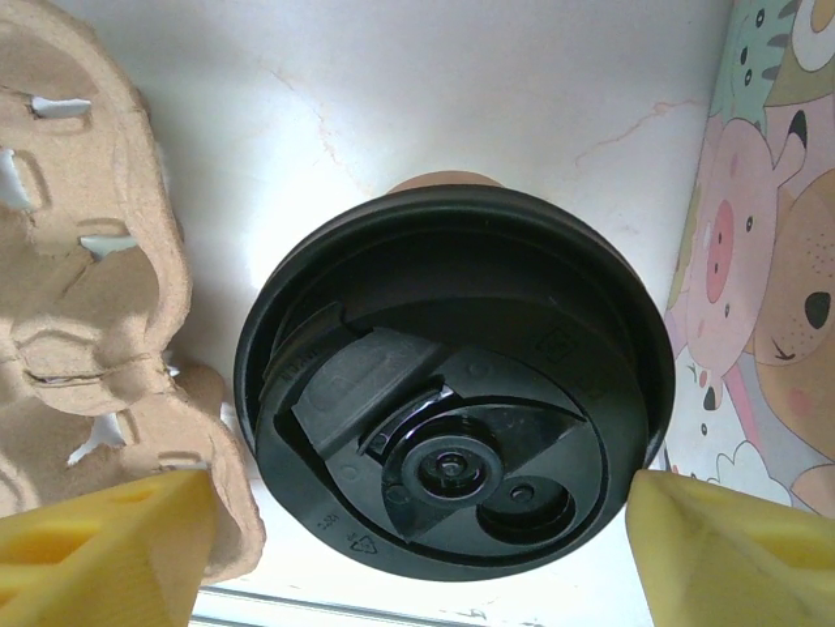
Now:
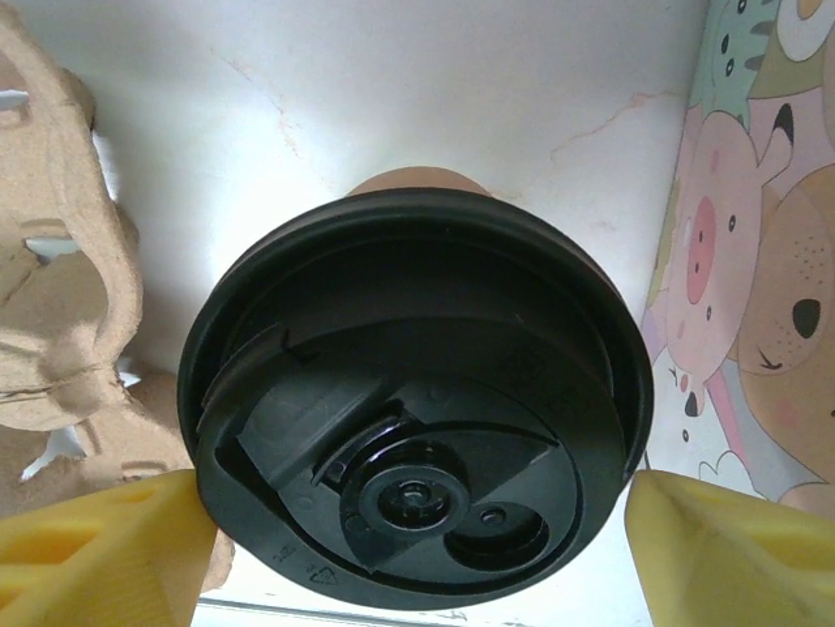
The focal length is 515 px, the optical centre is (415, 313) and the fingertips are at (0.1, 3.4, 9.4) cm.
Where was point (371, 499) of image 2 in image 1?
[412, 468]
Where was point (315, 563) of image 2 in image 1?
[356, 531]
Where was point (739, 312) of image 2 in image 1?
[755, 308]
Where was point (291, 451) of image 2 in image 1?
[340, 422]
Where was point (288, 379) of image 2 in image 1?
[342, 353]
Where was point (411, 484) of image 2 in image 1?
[449, 455]
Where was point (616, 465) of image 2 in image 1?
[639, 443]
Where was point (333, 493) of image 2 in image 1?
[376, 463]
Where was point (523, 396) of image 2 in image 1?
[555, 374]
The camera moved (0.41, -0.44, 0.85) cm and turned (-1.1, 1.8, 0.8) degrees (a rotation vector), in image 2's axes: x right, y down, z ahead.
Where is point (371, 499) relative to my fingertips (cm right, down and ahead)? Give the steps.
In image 1: (412, 468)
Lens distortion: small
Corrected for the turn = (412, 468) rotated by (1.1, -1.8, -0.8) degrees = (398, 458)
Parallax in y = 458 − 499 = -41 px
Pixels from centre = 458 − 313 = 145 px
Depth = (focal length × move down − pixels from centre × move ahead) ÷ parallax = (515 × (-0.44) − 145 × 0.85) ÷ (-41) = (-226.6 − 123.25) ÷ (-41) = -349.85 ÷ (-41) = 8.5 cm
Right of the camera = (x − centre x) × depth ÷ focal length = (371 − 415) × 8.5 ÷ 515 = -0.7 cm
Down from the camera = (y − centre y) × depth ÷ focal length = (499 − 313) × 8.5 ÷ 515 = 3.1 cm
Offset = (right, down, depth) − fingertips = (-0.7, 3.1, 8.5) − (0.1, 3.4, 9.4) = (-0.8, -0.3, -0.9) cm
Between the fingers? yes
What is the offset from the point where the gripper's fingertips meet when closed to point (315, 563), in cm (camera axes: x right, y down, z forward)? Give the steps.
In image 1: (356, 531)
Lens distortion: small
Corrected for the turn = (356, 531) rotated by (1.1, -1.8, -0.8) degrees = (343, 521)
Parallax in y = 521 − 563 = -42 px
Pixels from centre = 521 − 313 = 208 px
Depth = (focal length × move down − pixels from centre × move ahead) ÷ parallax = (515 × (-0.44) − 208 × 0.85) ÷ (-42) = (-226.6 − 176.8) ÷ (-42) = -403.4 ÷ (-42) = 9.6 cm
Right of the camera = (x − centre x) × depth ÷ focal length = (315 − 415) × 9.6 ÷ 515 = -1.9 cm
Down from the camera = (y − centre y) × depth ÷ focal length = (563 − 313) × 9.6 ÷ 515 = 4.7 cm
Offset = (right, down, depth) − fingertips = (-1.9, 4.7, 9.6) − (0.1, 3.4, 9.4) = (-2.0, 1.3, 0.2) cm
Between the fingers? maybe
